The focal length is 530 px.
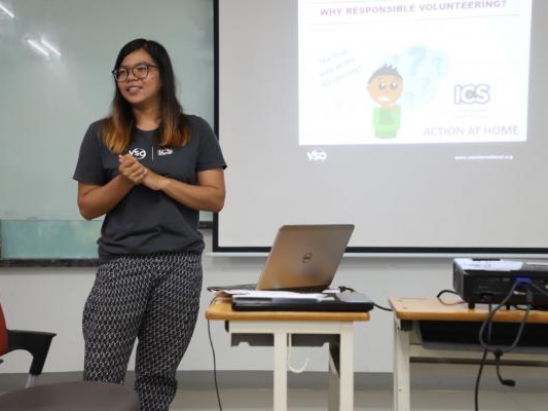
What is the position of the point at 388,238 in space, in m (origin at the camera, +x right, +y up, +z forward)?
(0.60, -0.18, 2.78)

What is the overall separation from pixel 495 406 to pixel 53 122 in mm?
2754

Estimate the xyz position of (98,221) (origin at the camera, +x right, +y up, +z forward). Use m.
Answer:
(-0.96, -0.09, 2.87)

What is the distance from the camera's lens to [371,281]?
2860mm

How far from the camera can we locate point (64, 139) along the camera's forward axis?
2.88m

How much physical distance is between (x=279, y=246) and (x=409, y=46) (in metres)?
1.79

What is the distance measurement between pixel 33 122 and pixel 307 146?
1.50 m

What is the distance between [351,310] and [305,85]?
1709mm

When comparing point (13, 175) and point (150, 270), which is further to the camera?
point (13, 175)

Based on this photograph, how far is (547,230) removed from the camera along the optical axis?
2.72 meters

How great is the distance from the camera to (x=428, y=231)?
2767 millimetres

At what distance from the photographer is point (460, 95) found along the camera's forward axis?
2.74m

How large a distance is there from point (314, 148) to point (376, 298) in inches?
34.6

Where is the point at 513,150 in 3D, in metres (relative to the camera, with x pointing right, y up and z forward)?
(1.23, 0.28, 2.72)

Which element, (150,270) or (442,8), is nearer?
(150,270)

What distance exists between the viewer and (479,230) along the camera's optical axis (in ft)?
8.98

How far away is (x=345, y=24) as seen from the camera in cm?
277

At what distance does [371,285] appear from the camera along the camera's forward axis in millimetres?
2860

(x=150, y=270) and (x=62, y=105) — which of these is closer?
(x=150, y=270)

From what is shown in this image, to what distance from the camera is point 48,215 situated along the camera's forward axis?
2876mm

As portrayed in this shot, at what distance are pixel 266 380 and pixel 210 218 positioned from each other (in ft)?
3.11
